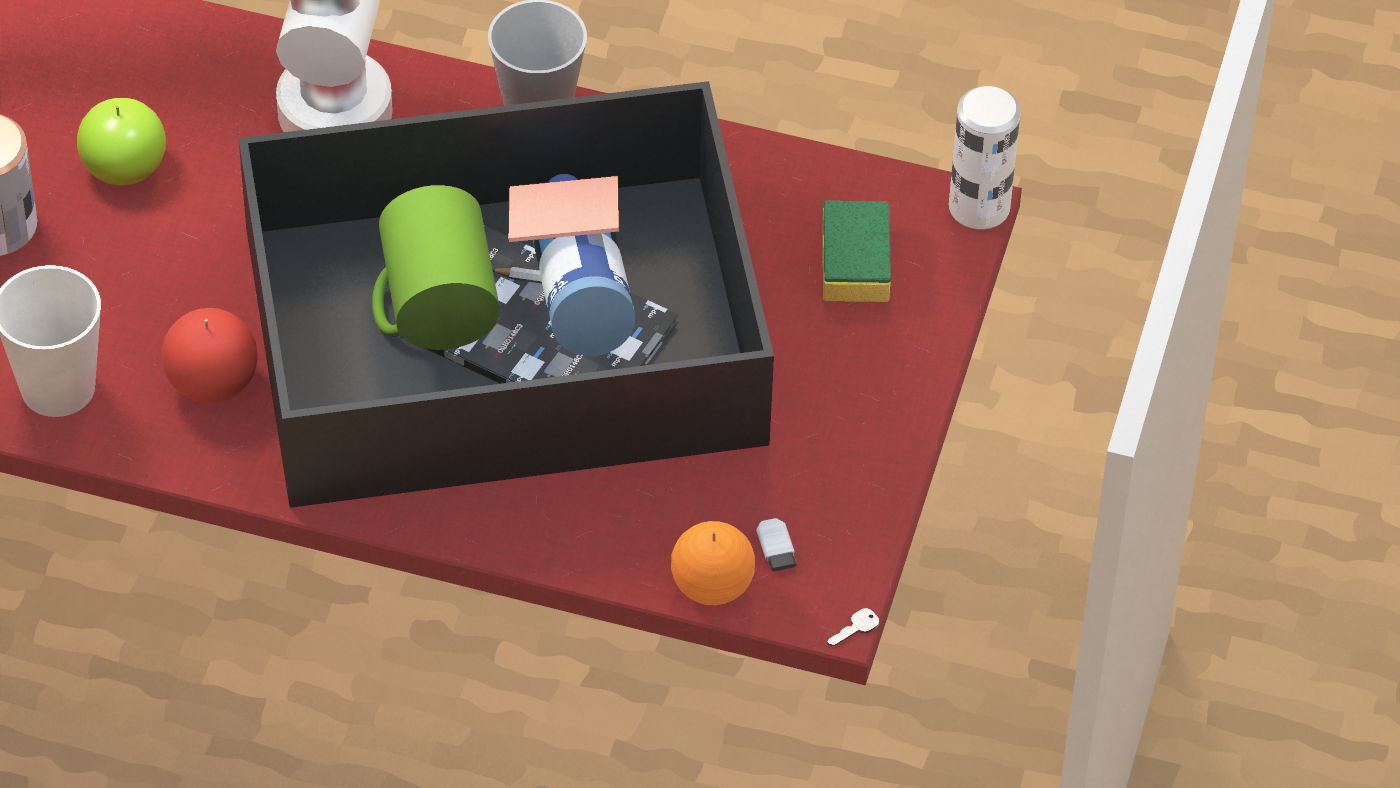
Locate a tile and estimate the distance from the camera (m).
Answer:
[563, 209], 4.036 m

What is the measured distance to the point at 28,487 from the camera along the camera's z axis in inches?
186.28

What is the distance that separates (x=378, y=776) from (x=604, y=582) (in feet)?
2.22

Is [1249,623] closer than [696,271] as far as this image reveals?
No

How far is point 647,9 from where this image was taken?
5132 millimetres

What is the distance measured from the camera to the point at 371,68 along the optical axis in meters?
4.22

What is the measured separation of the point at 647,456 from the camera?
3999 millimetres

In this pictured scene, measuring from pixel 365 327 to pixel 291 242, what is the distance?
0.373 feet

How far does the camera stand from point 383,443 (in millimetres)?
3922

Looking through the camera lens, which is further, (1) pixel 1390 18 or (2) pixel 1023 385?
(1) pixel 1390 18

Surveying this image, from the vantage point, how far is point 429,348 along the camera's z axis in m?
4.04

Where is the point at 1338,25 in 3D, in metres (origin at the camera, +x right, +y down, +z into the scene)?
(0.677, -0.391, 5.137)

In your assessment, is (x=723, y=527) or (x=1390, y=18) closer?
(x=723, y=527)

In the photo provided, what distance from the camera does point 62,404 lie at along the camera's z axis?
4005 mm

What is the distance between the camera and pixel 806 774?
4.54 metres

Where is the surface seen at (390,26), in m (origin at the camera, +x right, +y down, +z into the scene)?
(-0.326, -0.388, 5.111)

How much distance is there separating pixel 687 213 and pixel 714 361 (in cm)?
28.0

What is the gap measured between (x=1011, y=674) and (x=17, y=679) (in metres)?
0.94
